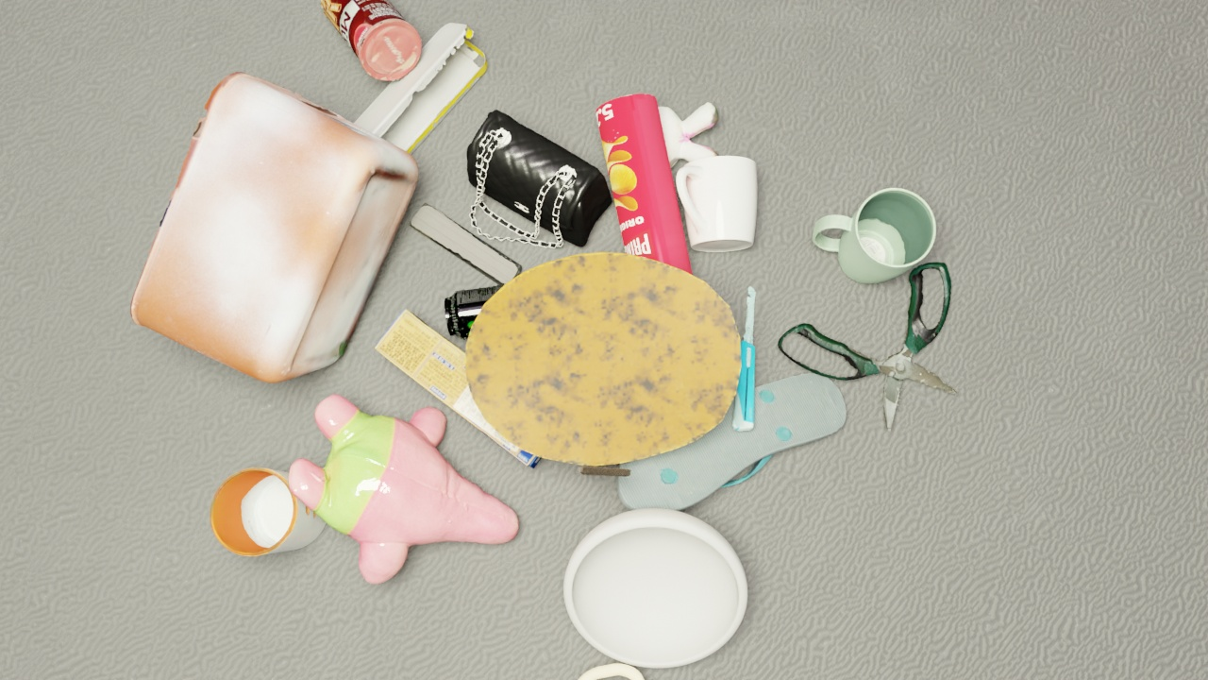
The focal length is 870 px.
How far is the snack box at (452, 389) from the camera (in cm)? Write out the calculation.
Edges: (380, 338), (539, 460)
Actual span across the line of sight ≈ 21.0 cm
Span in the image = √((539 − 380)² + (460 − 338)²) = 200 px
Distance from the camera = focal length × actual span ÷ span in the image = 870 × 21.0 ÷ 200 = 91.3 cm
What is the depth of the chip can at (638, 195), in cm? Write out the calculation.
Edges: (626, 95), (661, 262)
Actual span across the line of sight ≈ 18.3 cm
Span in the image = √((661 − 626)² + (262 − 95)²) = 171 px
Distance from the camera = focal length × actual span ÷ span in the image = 870 × 18.3 ÷ 171 = 93.1 cm
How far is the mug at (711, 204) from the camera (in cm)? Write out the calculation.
Edges: (716, 156), (716, 252)
Actual span across the line of sight ≈ 10.3 cm
Span in the image = 252 − 156 = 96 px
Distance from the camera = focal length × actual span ÷ span in the image = 870 × 10.3 ÷ 96 = 93.3 cm
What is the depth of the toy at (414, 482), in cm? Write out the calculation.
Edges: (289, 468), (518, 531)
Actual span across the line of sight ≈ 23.9 cm
Span in the image = √((518 − 289)² + (531 − 468)²) = 238 px
Distance from the camera = focal length × actual span ÷ span in the image = 870 × 23.9 ÷ 238 = 87.4 cm
